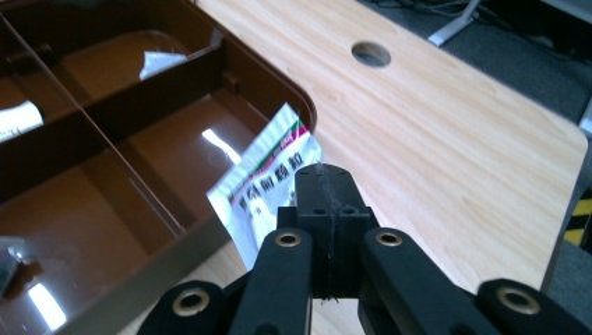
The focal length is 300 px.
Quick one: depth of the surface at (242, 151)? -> 261 mm
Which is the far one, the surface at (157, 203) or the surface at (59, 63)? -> the surface at (59, 63)
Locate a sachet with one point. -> (259, 183)
